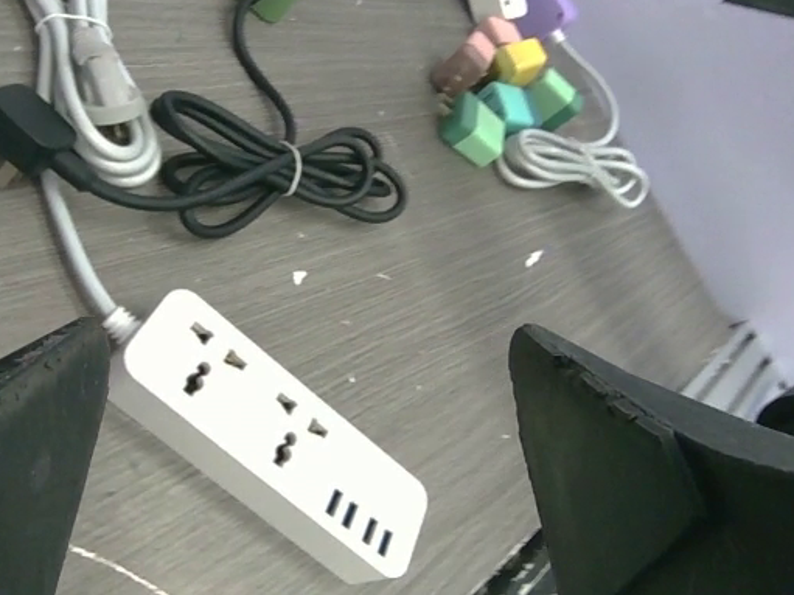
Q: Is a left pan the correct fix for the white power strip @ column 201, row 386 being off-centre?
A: Yes
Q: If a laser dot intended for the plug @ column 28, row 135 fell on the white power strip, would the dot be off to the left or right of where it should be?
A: Right
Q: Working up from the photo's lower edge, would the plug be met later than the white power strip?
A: Yes
